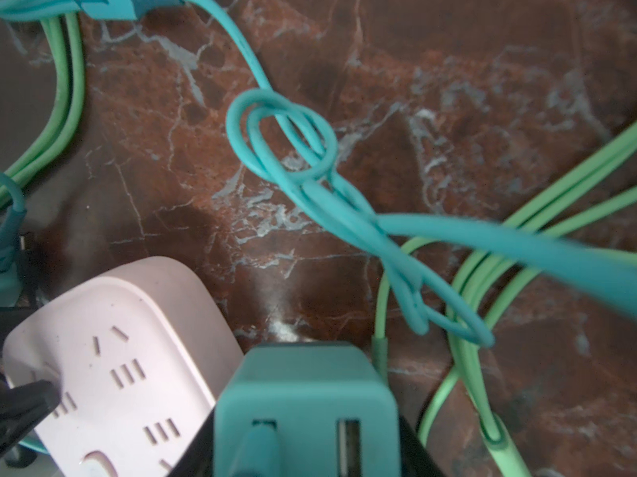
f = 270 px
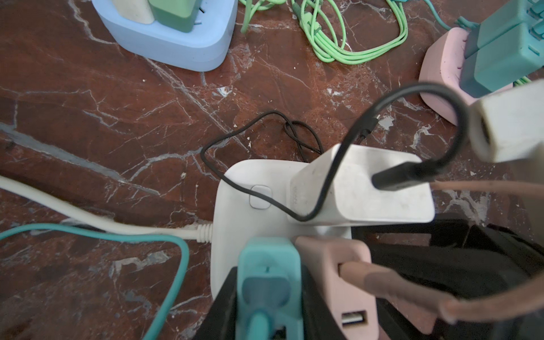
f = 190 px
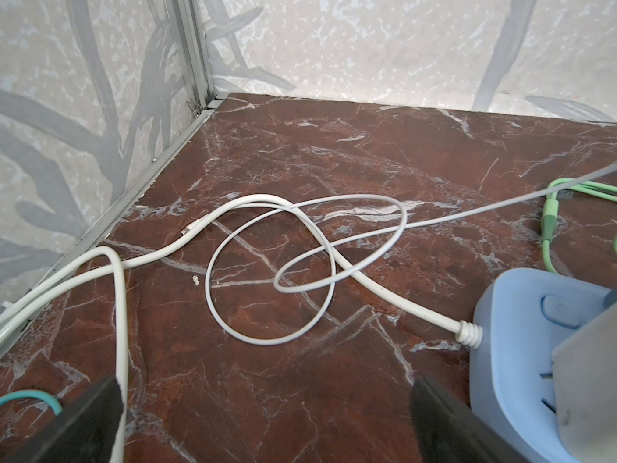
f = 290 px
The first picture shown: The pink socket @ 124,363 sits 9.6 centimeters from the camera.
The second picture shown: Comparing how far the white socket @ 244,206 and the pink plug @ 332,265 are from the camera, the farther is the white socket.
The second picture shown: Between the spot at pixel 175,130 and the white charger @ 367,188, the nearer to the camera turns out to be the white charger @ 367,188.
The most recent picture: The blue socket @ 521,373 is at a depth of 15.5 centimeters.
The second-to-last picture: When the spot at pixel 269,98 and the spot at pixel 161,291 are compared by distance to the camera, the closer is the spot at pixel 161,291.
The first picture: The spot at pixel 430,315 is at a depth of 10.0 centimeters.
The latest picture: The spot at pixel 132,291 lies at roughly 20.3 centimeters from the camera.
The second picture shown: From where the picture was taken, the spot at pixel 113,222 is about 13.5 centimeters away.
